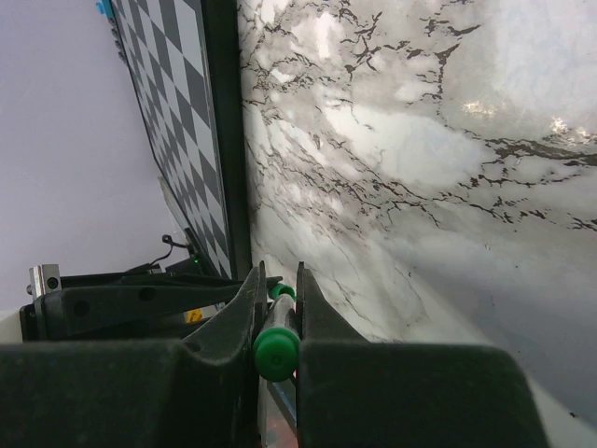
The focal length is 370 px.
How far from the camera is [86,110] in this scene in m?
0.666

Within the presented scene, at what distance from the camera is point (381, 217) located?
0.485 ft

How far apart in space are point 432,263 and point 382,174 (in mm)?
37

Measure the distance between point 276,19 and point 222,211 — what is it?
6.43 inches

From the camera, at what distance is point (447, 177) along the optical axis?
11.2cm

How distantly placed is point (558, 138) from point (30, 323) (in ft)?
0.722

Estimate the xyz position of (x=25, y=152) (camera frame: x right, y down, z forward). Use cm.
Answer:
(-49.4, -13.2, 64.9)

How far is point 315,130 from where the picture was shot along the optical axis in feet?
0.552

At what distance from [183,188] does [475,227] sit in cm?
36.9

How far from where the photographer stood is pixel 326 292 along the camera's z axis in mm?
227

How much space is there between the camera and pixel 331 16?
0.130 metres

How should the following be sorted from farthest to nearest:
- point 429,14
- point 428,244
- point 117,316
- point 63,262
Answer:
1. point 63,262
2. point 117,316
3. point 428,244
4. point 429,14

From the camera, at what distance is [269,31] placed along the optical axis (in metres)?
0.172

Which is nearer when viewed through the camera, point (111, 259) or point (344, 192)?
point (344, 192)

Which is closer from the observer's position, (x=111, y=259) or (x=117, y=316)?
(x=117, y=316)

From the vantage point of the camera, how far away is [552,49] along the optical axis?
0.075 meters

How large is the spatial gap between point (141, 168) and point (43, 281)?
2.125 ft

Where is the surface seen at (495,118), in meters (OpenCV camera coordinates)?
(0.049, -0.027, 0.091)

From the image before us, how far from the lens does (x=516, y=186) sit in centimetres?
9.3

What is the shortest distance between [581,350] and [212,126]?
0.213 meters

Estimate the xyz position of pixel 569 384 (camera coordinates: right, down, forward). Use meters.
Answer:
(0.074, 0.044, 0.100)

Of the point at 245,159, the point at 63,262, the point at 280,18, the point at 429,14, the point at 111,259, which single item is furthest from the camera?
the point at 111,259

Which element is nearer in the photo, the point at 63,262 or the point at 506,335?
the point at 506,335
